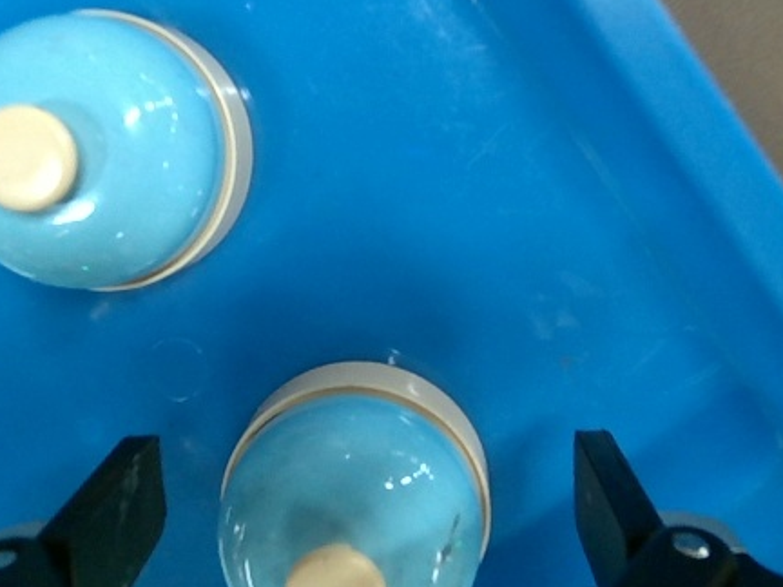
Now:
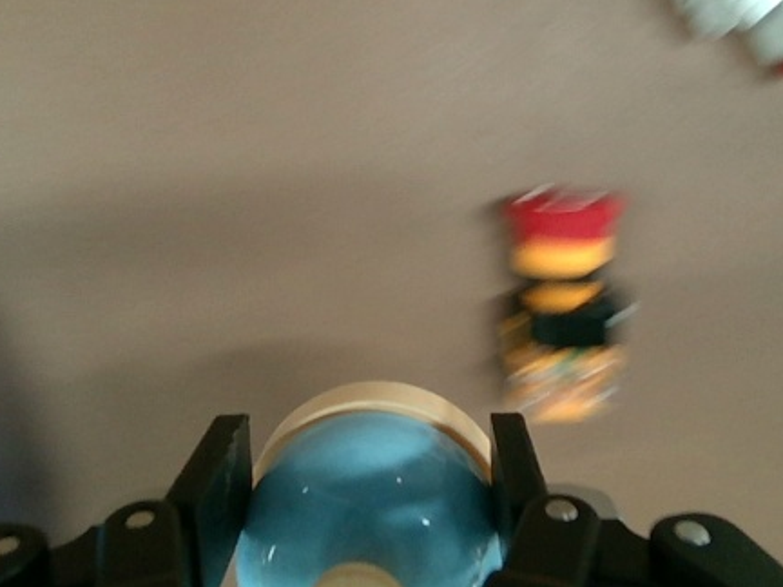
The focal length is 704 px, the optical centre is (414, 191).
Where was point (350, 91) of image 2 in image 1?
out of view
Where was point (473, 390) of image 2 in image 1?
out of view
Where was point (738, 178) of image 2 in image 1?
out of view
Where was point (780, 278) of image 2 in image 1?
out of view
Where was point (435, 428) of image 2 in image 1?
moved
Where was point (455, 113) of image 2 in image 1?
out of view
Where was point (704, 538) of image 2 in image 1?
on the gripper
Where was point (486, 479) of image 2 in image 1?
on the gripper
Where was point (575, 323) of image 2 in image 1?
out of view
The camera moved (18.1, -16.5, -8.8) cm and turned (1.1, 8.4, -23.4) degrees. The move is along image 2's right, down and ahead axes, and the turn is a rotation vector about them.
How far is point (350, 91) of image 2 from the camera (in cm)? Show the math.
Match in image 1: out of view, so can't triangulate
Depth ≈ 25.7 cm
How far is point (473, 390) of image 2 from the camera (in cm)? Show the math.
Match in image 1: out of view, so can't triangulate
Depth ≈ 26.9 cm
